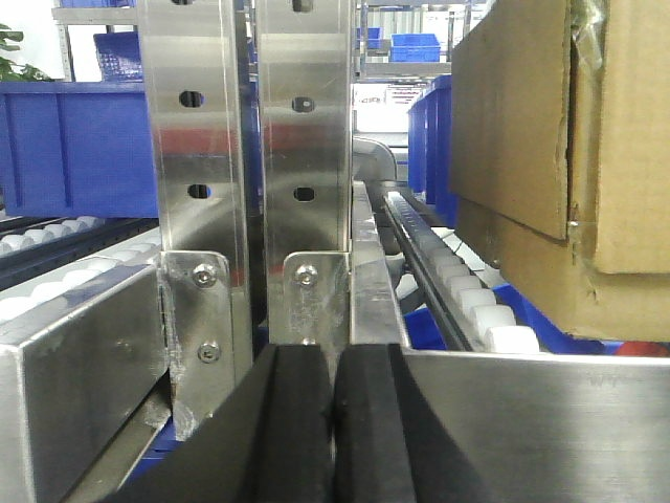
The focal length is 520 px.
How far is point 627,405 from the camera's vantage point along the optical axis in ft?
0.608

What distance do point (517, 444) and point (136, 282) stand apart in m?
0.187

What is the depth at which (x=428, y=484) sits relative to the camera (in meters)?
0.067

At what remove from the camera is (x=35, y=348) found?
0.171 meters

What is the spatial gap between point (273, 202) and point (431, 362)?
0.142m

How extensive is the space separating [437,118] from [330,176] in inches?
17.92

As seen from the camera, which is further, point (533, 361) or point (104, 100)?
point (104, 100)

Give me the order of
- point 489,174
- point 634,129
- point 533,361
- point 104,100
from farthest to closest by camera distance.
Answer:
point 104,100 > point 489,174 > point 634,129 > point 533,361

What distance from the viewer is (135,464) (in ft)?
0.848

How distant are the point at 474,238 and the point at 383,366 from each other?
0.424 m

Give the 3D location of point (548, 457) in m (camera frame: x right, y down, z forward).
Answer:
(0.081, 0.082, 0.188)

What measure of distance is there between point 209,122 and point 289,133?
0.041 meters

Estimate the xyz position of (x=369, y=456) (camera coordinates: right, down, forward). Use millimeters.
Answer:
(6, 31, 72)

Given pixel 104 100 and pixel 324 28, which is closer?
pixel 324 28

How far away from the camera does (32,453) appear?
0.173 meters

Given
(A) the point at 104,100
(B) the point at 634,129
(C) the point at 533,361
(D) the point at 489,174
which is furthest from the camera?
(A) the point at 104,100

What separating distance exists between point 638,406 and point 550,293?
0.114m

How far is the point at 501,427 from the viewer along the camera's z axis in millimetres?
182

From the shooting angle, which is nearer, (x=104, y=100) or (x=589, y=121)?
(x=589, y=121)

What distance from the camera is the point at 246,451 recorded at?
0.073 metres

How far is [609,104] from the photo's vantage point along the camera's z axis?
23.8 cm

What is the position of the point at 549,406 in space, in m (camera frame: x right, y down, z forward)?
(0.079, 0.062, 0.184)

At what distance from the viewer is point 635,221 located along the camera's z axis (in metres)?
0.241
